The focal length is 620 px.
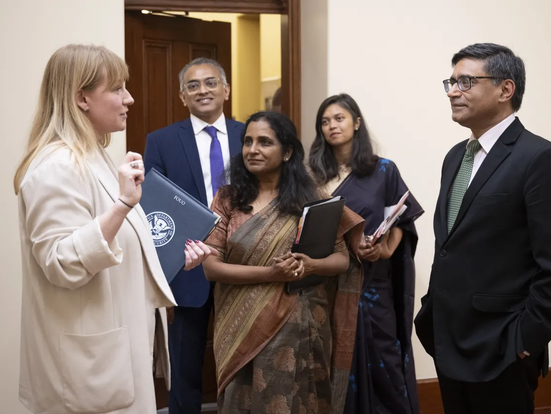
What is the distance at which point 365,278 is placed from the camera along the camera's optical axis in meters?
3.06

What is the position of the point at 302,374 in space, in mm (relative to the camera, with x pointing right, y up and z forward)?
(107, -674, 2479)

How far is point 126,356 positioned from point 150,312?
18 centimetres

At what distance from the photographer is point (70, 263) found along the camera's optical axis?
1471 millimetres

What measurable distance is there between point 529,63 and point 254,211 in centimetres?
219

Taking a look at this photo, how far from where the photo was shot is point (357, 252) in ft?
9.36

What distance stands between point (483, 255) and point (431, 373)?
77.4 inches

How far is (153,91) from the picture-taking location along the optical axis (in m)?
3.91

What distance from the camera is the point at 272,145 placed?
8.66 feet

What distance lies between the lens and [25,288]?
5.45 feet

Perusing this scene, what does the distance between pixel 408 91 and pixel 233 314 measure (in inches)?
72.6

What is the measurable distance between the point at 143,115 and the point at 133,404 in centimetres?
251

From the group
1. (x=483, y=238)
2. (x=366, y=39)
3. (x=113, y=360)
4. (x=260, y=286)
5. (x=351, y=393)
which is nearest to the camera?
(x=113, y=360)

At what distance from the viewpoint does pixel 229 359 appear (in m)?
2.49

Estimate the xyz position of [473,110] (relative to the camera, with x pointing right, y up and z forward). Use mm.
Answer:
(658, 321, 2038)

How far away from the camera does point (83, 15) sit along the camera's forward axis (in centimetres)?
322

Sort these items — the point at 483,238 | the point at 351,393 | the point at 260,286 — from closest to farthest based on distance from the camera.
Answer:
the point at 483,238 → the point at 260,286 → the point at 351,393

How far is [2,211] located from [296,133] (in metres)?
1.59

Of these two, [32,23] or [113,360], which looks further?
[32,23]

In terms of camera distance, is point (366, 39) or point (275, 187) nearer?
point (275, 187)

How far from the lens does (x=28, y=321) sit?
5.35ft

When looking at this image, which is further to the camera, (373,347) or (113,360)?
(373,347)

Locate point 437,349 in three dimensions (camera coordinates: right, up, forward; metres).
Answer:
(0.54, -0.47, 2.03)
